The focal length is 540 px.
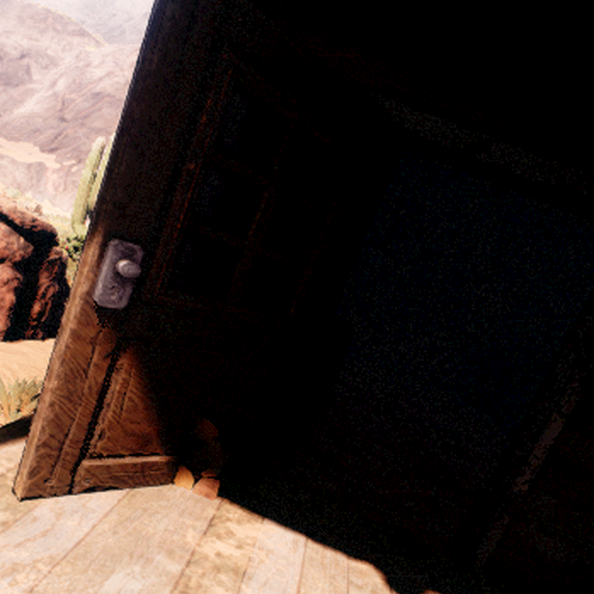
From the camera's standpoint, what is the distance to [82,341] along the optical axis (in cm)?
216

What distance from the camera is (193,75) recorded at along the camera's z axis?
2.19 metres

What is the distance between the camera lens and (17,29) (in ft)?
187

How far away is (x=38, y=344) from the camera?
6.76 metres

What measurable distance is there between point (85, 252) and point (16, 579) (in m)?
1.23

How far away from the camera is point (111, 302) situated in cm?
218

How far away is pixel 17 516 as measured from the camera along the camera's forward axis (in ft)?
6.76

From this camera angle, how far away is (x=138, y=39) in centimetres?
7120

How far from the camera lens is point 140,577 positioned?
1976mm

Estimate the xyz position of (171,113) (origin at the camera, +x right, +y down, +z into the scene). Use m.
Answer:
(-0.48, -0.66, 2.16)

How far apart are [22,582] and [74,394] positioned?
0.77 m

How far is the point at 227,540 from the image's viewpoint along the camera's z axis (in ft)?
8.15

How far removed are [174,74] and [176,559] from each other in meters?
1.93

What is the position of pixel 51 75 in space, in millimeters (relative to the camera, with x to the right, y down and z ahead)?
(-24011, -20699, 55741)

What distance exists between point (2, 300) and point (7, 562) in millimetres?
5175

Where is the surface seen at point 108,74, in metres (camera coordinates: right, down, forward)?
(-14.33, -16.07, 43.30)

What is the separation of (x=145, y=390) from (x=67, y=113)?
4430 centimetres
